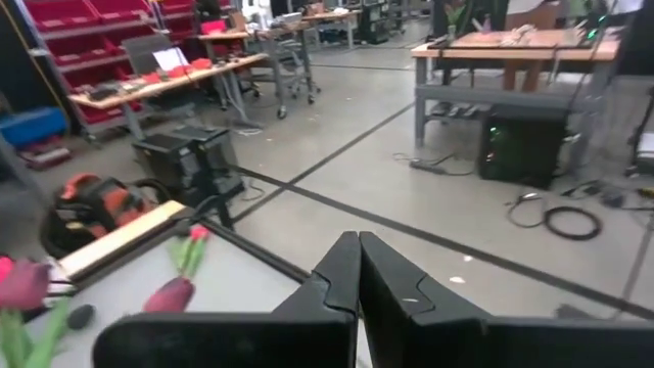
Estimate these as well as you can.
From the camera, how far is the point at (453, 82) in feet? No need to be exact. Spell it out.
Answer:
Nine feet
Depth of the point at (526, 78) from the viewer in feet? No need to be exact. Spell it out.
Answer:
Seven feet
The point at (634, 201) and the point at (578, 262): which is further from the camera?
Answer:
The point at (634, 201)
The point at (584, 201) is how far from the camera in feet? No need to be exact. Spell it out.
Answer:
Seven feet
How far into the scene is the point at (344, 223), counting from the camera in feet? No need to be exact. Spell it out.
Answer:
Seven feet
